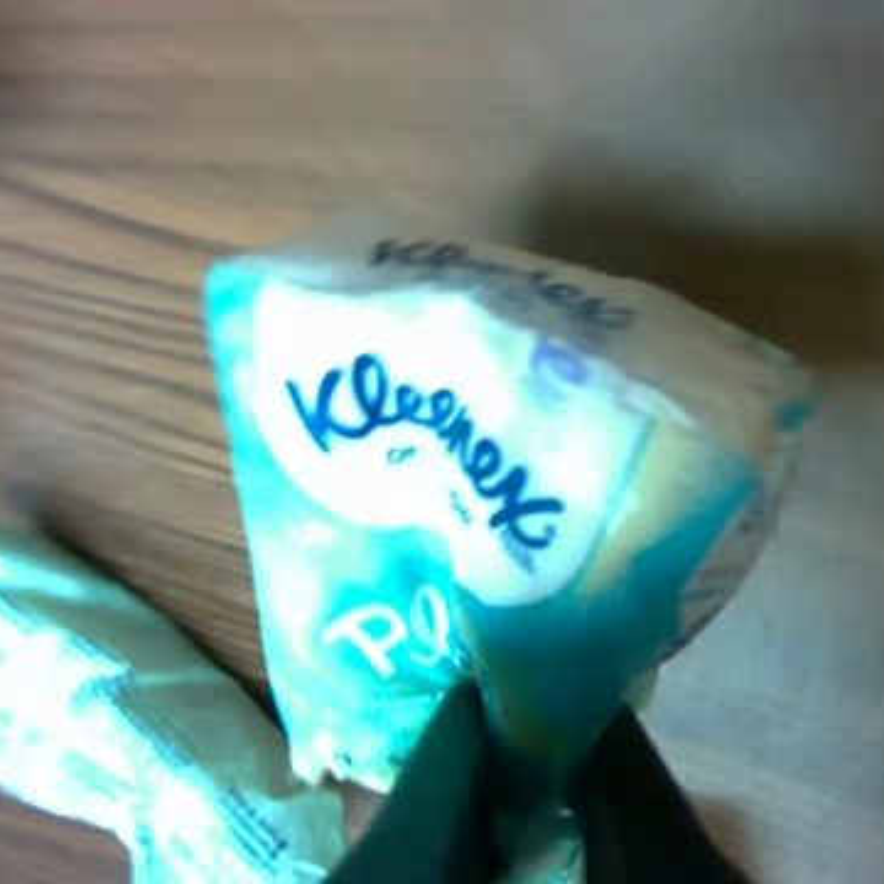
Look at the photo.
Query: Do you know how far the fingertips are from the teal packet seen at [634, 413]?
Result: roughly 45 millimeters
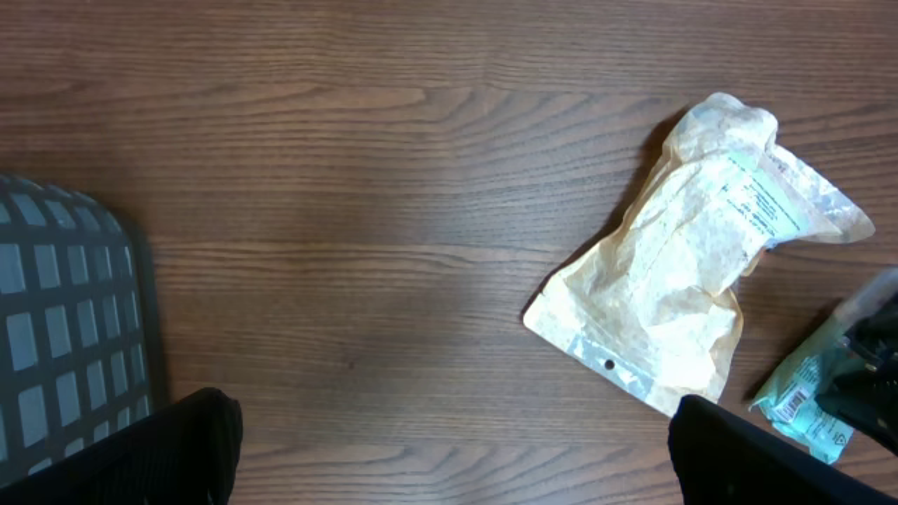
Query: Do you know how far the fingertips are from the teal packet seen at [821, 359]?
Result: roughly 380 millimeters
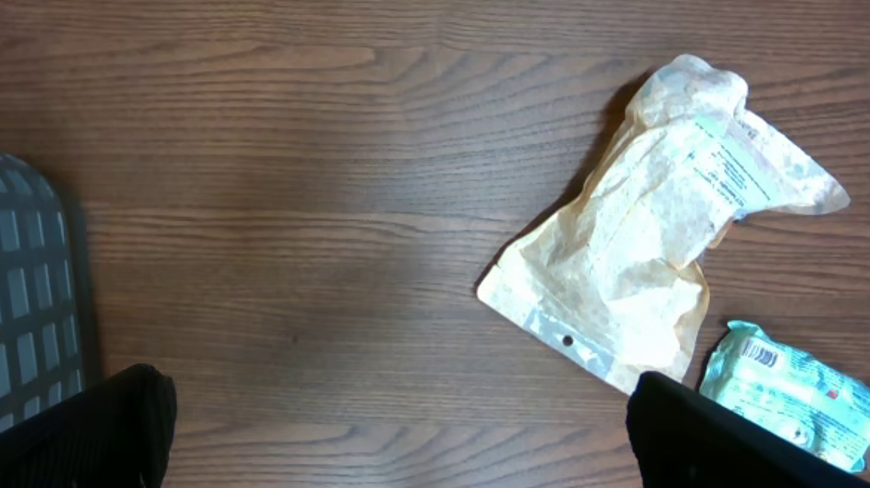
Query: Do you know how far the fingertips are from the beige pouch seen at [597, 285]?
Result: roughly 273 millimeters
